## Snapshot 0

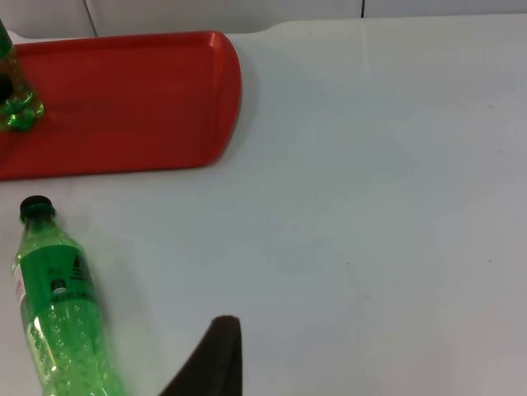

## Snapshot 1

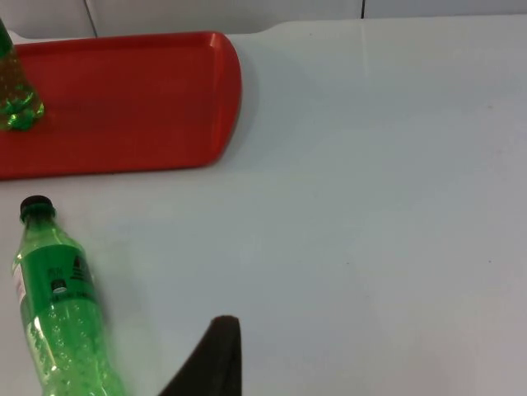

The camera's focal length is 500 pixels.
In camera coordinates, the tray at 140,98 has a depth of 636 millimetres.
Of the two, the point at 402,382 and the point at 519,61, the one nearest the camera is the point at 402,382.
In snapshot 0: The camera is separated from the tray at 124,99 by 636 millimetres.
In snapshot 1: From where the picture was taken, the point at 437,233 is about 479 millimetres away.
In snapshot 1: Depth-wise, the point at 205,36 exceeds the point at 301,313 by 262 millimetres.
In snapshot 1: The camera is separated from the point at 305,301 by 440 millimetres.
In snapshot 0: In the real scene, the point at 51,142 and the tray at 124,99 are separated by 106 millimetres, point to point.
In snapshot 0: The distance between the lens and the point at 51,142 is 588 millimetres.
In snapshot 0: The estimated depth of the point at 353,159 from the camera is 547 millimetres.
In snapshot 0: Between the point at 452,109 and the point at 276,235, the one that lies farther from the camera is the point at 452,109.
